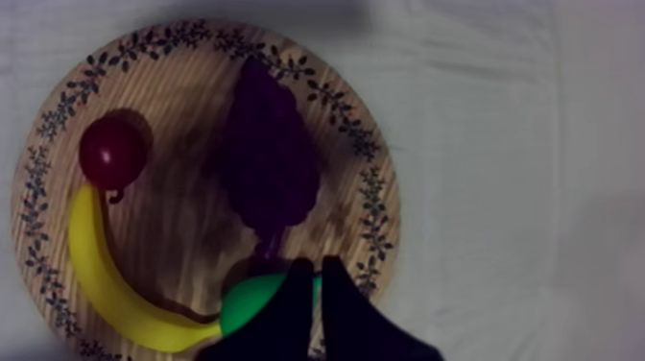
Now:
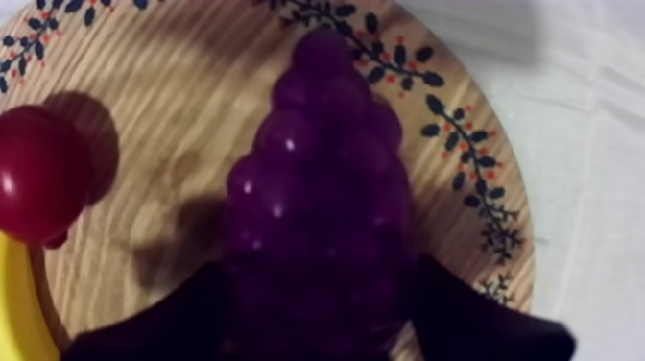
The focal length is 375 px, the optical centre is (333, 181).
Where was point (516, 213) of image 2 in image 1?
[371, 132]
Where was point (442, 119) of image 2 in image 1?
[317, 90]
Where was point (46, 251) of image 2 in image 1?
[110, 206]
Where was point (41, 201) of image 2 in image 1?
[128, 160]
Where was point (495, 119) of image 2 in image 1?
[347, 85]
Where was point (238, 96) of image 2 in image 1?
[213, 97]
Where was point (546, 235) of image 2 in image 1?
[399, 145]
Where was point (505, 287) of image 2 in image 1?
[376, 175]
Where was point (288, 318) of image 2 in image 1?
[259, 185]
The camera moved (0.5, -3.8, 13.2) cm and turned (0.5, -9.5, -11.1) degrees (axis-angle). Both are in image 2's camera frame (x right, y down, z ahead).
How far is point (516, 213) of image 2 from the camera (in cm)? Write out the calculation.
Match in image 1: (371, 132)
Lens distortion: too large to triangulate
Depth by eye: about 14.2 cm
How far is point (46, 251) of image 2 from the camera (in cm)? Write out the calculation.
Match in image 1: (110, 206)
Lens distortion: too large to triangulate
Depth by eye: about 12.6 cm
